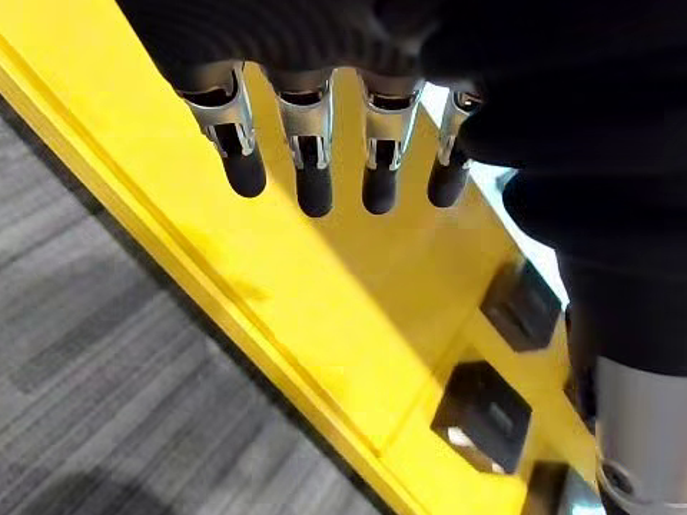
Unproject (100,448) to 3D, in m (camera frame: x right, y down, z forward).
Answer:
(-0.270, 0.216, 0.525)

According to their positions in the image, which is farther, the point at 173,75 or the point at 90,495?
the point at 90,495

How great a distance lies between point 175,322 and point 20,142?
10.98 inches

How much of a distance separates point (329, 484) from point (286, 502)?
0.068m

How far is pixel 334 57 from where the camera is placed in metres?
0.084

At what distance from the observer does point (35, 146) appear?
0.580 metres

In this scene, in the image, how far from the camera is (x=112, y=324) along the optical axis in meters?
0.566

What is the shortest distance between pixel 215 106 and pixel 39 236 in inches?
20.69

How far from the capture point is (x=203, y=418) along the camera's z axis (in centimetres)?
58.1

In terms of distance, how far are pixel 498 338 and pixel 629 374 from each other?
52.4 cm

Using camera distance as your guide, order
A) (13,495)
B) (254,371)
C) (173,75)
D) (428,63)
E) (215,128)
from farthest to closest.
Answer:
(254,371), (13,495), (215,128), (173,75), (428,63)

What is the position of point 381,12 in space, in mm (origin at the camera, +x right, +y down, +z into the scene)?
(6, -35, 63)

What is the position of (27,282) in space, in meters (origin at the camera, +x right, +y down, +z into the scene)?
(-0.351, 0.029, 0.539)

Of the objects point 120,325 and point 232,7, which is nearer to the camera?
point 232,7

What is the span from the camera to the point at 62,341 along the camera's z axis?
538 mm

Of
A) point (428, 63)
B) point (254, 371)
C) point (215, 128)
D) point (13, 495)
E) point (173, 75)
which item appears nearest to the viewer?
point (428, 63)

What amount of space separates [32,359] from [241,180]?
476 mm

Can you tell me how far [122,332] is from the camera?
0.568 m

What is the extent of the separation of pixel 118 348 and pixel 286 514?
0.309 meters

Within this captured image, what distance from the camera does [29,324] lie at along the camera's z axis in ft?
1.734

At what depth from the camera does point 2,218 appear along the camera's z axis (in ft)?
1.786

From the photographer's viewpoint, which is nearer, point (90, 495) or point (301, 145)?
point (301, 145)

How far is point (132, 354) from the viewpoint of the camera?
0.566m
